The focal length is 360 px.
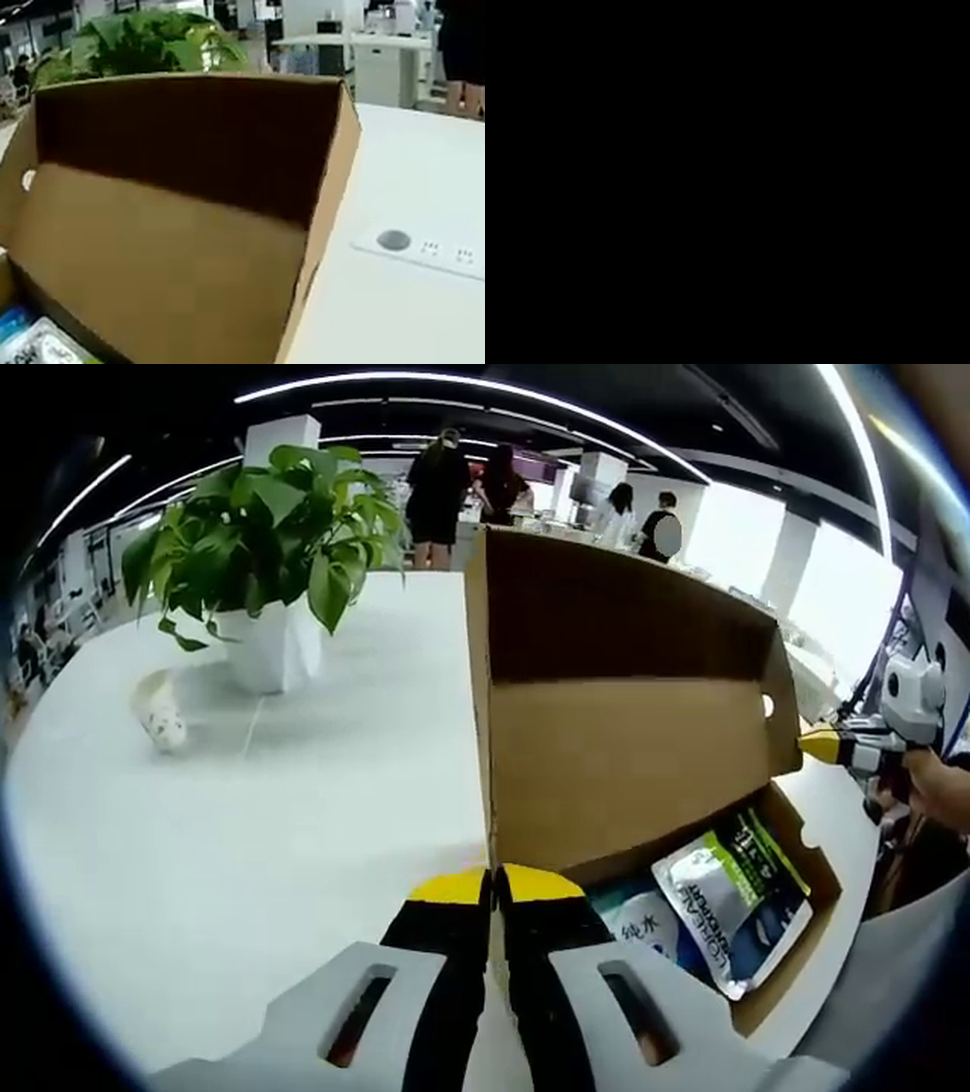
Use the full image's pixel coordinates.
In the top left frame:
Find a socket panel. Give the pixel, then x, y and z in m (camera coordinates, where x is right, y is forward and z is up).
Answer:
(472,256), at (0.261, 0.345, -0.082)

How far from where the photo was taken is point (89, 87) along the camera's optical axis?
0.25 meters

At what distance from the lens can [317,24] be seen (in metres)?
4.91

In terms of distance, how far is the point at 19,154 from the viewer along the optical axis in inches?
11.72

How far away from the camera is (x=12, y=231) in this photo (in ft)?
0.98

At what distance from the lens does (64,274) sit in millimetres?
240

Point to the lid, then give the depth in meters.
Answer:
(181,228), 0.210 meters

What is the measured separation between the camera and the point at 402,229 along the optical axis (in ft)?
1.35

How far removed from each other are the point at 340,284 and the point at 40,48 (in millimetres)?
7044

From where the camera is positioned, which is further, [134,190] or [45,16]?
[45,16]

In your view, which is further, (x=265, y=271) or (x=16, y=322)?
(x=16, y=322)

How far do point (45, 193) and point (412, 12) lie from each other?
5.64 meters

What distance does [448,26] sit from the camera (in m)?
2.14

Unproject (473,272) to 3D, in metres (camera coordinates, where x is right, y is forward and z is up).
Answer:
(0.248, 0.322, -0.094)

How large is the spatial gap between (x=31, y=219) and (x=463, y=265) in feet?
1.45

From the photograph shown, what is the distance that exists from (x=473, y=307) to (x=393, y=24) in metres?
5.33

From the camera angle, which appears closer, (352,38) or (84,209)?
(84,209)

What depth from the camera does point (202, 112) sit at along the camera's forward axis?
0.19m

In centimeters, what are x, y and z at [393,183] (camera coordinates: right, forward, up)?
(23.1, 52.0, -0.1)
